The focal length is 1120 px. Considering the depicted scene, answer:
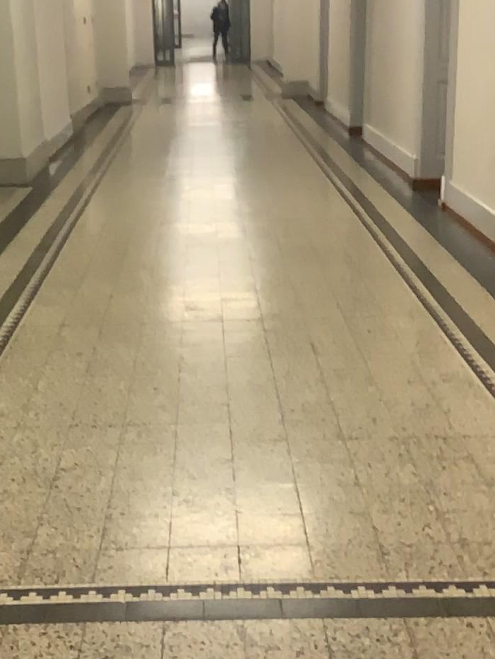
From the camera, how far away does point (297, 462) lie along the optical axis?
3.84 metres

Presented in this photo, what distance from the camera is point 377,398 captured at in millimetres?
4439

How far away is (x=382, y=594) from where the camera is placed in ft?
9.80

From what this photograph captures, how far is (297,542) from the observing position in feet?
10.8

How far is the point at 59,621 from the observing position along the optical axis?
2861mm

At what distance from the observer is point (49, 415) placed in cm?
430
